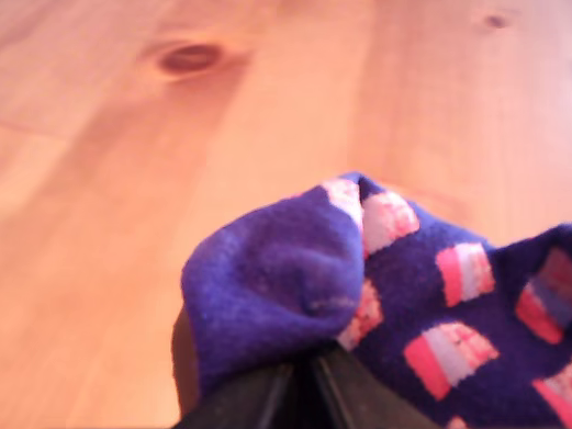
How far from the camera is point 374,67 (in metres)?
0.21

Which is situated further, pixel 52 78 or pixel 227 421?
pixel 52 78

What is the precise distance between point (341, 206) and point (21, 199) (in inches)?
4.01

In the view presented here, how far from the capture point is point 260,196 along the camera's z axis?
164 millimetres

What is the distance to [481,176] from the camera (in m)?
0.18

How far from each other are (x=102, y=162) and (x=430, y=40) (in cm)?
15.6

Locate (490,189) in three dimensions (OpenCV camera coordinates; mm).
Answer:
(72, -9, 176)

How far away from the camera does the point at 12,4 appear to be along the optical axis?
218 mm

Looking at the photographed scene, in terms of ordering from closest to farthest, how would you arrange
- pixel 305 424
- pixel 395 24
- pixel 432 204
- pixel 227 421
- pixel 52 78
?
pixel 227 421
pixel 305 424
pixel 432 204
pixel 52 78
pixel 395 24

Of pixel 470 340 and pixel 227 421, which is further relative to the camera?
pixel 470 340

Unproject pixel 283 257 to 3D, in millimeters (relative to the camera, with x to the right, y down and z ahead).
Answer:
(0, 10, 110)

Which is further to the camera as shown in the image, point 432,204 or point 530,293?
point 432,204

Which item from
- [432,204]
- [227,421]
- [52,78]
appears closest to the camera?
[227,421]

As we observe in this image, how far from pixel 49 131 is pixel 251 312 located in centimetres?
11.6

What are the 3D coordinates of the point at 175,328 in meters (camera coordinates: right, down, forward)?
(-0.030, 0.031, 0.133)

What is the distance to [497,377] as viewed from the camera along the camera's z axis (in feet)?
0.36

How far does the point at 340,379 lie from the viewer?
3.72 inches

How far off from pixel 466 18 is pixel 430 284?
175mm

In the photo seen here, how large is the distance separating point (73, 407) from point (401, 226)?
92 mm

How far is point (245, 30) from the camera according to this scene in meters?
0.22

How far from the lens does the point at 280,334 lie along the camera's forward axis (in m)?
0.10

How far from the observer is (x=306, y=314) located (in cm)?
10.0
